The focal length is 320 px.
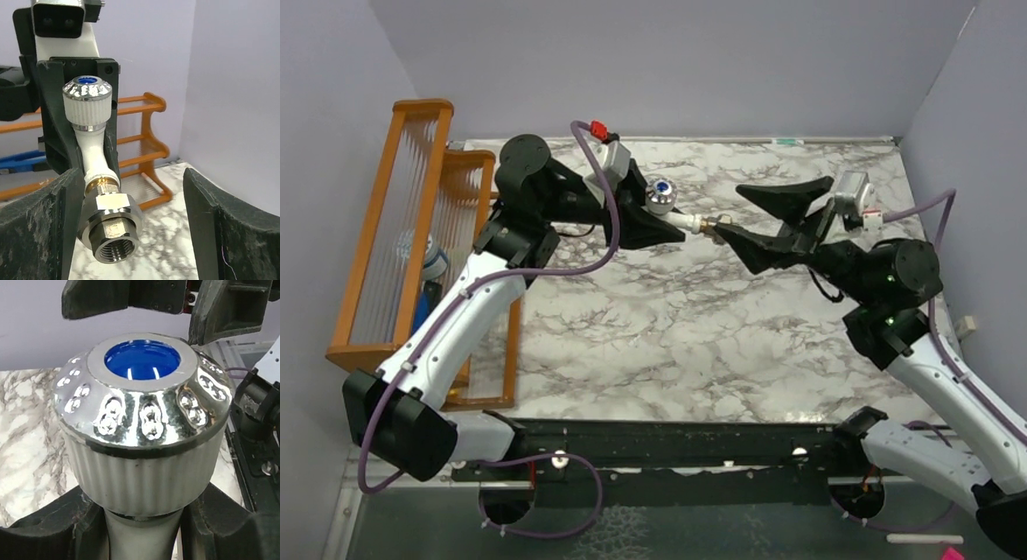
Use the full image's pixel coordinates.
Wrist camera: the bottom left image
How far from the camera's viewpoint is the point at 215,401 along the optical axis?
0.062 metres

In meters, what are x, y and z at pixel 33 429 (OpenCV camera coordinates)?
(-0.218, 0.019, 0.684)

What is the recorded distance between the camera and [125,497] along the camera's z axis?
0.066 m

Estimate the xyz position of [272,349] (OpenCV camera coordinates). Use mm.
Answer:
(219, -116, 513)

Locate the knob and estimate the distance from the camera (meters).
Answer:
[142, 406], 0.056 meters

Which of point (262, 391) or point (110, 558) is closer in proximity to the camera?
point (110, 558)

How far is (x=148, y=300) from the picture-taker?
219 mm

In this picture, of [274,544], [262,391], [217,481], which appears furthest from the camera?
[217,481]

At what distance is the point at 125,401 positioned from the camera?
57 millimetres

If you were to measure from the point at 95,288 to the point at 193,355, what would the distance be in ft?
0.407

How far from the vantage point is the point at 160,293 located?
214 millimetres

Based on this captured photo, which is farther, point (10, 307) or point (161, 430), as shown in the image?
point (10, 307)

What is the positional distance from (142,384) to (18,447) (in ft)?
2.110

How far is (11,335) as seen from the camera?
0.793m

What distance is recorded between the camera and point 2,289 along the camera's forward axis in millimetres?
713

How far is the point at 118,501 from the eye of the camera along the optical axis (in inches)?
2.68

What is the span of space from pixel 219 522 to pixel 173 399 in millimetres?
34

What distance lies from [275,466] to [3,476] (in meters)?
0.500
